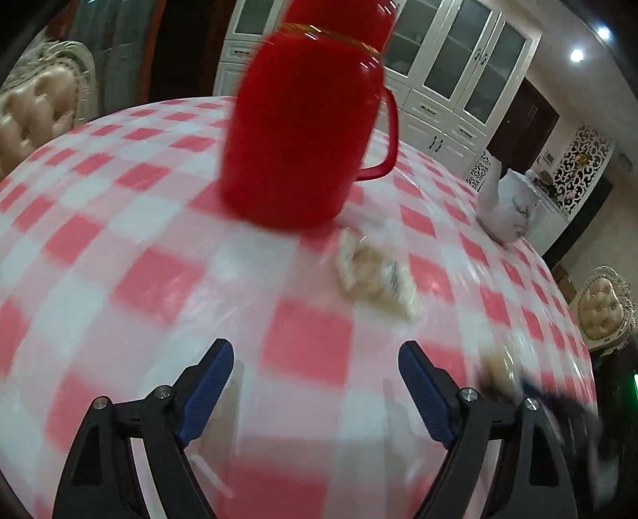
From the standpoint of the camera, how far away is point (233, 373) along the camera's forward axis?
0.12m

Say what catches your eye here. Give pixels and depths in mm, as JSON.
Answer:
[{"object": "red jug", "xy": [302, 127], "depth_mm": 157}, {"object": "gripped packet", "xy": [498, 367], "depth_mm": 179}]

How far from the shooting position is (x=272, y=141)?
164 millimetres

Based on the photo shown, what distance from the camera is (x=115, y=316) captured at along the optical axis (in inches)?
4.54

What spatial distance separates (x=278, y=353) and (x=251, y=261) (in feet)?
0.24

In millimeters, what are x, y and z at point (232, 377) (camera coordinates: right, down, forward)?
(-45, 56, 122)

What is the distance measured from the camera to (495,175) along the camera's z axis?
334 millimetres

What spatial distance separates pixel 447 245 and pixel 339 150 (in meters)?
0.21

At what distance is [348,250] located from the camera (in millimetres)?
194

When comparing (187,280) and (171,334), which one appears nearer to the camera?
(171,334)

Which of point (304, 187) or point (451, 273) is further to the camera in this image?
point (451, 273)

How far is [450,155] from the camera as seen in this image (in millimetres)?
1676

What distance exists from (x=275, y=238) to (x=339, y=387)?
4.96 inches

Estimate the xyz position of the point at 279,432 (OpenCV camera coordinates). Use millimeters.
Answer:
(-18, 83, 109)

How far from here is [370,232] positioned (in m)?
0.25

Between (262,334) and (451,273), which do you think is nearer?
(262,334)

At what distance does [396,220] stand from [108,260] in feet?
0.99

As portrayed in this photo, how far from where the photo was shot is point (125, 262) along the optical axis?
5.53 inches
